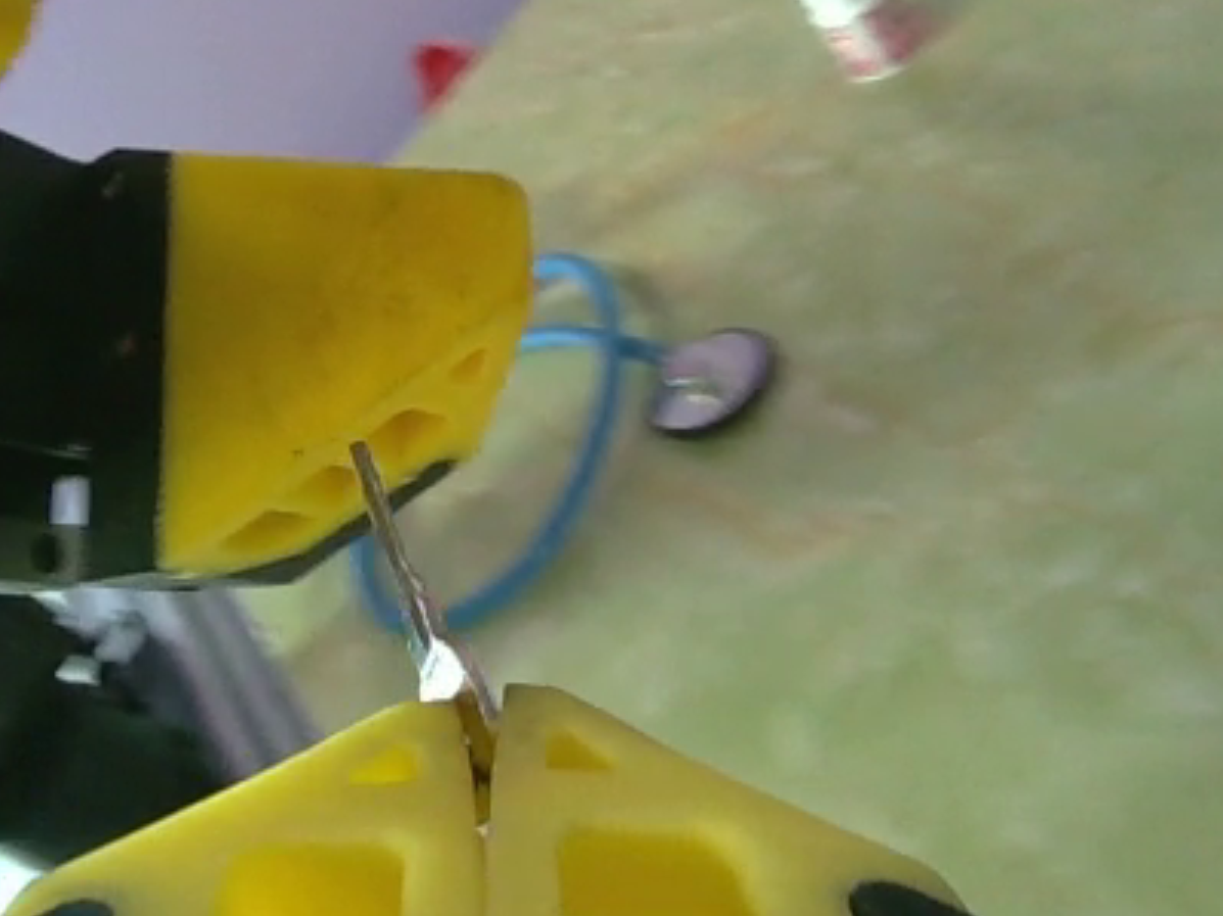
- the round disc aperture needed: 4.5 centimetres
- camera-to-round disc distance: 38.9 centimetres
